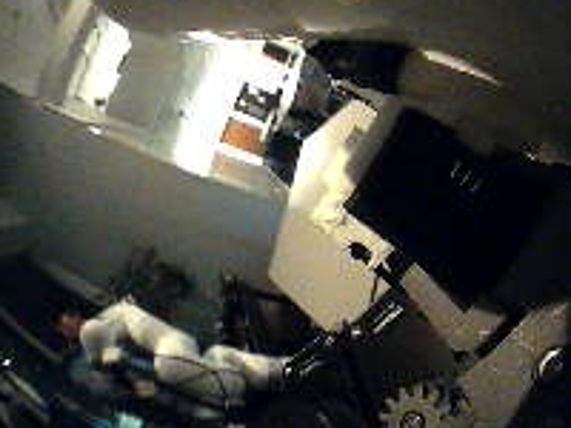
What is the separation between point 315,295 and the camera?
0.690 metres

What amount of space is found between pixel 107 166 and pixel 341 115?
2358 millimetres

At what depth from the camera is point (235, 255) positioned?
240.3cm

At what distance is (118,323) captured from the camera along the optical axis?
45.0cm

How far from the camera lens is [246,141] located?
550.1 centimetres

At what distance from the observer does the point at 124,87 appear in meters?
3.157

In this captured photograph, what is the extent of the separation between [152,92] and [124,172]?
2558 millimetres

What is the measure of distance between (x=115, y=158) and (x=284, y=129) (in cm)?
211.6

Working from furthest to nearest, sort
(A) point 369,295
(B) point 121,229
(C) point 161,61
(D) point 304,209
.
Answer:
1. (C) point 161,61
2. (B) point 121,229
3. (D) point 304,209
4. (A) point 369,295

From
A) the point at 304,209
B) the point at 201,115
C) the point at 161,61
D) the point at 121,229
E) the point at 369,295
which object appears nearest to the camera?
the point at 369,295

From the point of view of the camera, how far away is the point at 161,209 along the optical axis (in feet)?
6.875

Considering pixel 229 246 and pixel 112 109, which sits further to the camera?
pixel 112 109

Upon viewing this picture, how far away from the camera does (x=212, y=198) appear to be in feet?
7.177

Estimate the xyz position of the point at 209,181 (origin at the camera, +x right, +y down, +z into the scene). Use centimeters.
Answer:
(-77.8, -31.4, 213.7)

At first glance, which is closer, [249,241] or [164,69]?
[249,241]

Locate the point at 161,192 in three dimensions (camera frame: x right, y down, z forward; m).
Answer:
(-1.281, -0.170, 2.052)

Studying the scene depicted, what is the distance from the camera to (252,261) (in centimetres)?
246.5

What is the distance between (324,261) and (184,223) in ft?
6.216

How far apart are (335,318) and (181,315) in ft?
8.284

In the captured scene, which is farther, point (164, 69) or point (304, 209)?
point (164, 69)

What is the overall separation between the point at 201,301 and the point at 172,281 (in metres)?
0.404

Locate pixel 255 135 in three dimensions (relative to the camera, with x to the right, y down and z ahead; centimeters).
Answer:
(-82.1, -208.1, 549.9)

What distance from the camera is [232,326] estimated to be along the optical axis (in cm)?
134.3
